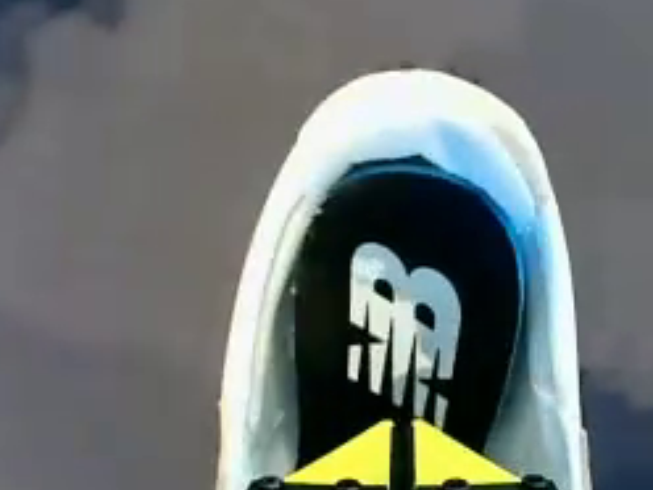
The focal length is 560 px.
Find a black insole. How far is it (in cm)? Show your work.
Location: (406, 277)
Edge pixels: (295, 314), (519, 301)
Size in the image = sqrt((519 - 295)^2 + (314 - 301)^2) = 224 px
True size: about 5.7 cm
Distance = focal length * true size / size in the image = 560 * 5.7 / 224 = 14.2 cm
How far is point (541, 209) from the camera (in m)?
0.118
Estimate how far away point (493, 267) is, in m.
0.128
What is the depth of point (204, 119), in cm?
22.2
